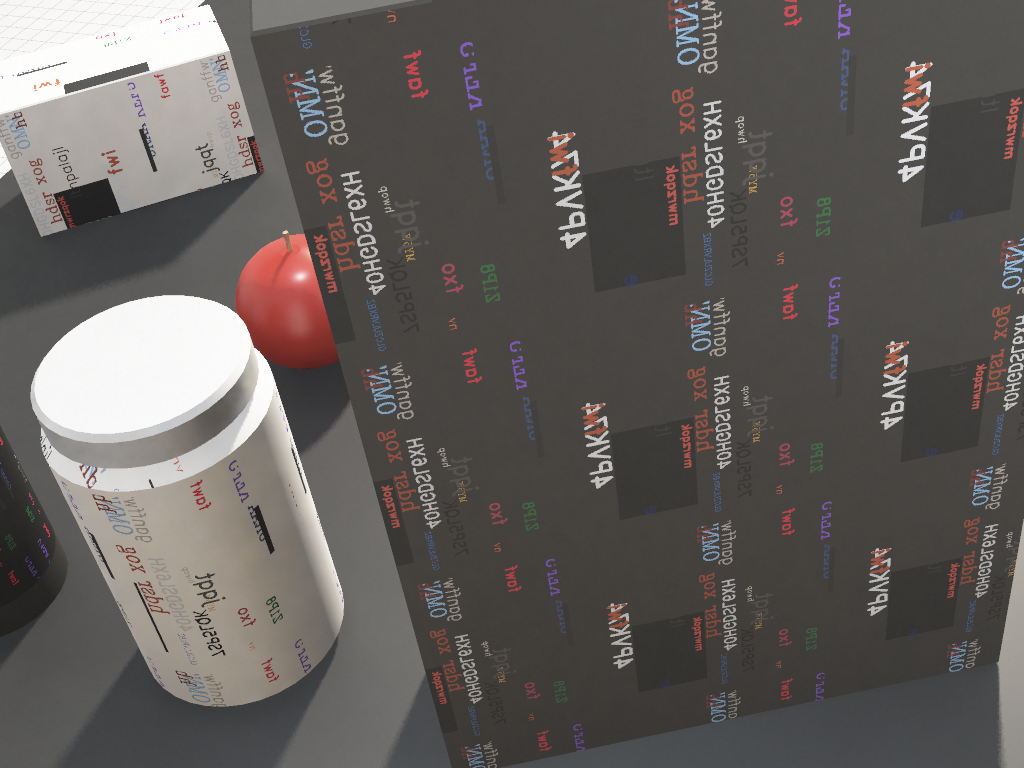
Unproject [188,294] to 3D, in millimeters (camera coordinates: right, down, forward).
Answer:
(-166, -46, 707)

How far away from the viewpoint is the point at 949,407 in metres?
0.394

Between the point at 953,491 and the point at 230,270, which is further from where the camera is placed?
the point at 230,270

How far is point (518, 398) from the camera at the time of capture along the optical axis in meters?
0.366

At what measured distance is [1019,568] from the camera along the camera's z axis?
510mm

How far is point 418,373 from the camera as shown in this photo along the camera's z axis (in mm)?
355

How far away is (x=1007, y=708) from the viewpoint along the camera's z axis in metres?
0.467

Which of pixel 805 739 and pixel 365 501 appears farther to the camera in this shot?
pixel 365 501

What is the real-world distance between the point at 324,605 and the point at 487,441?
0.524 feet

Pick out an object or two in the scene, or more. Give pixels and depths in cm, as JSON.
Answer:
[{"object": "box", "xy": [125, 120], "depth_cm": 74.0}]

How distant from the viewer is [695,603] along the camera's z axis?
0.433 meters

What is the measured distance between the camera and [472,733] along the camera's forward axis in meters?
0.458

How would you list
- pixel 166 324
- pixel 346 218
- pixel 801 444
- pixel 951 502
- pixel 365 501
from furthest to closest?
1. pixel 365 501
2. pixel 166 324
3. pixel 951 502
4. pixel 801 444
5. pixel 346 218

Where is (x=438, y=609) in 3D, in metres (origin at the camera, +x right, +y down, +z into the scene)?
(-0.022, 0.068, 0.415)

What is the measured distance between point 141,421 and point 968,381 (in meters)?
0.244

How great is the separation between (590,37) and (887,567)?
0.216m

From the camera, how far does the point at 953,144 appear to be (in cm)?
33.5

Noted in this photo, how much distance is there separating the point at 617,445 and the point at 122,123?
45.8 cm
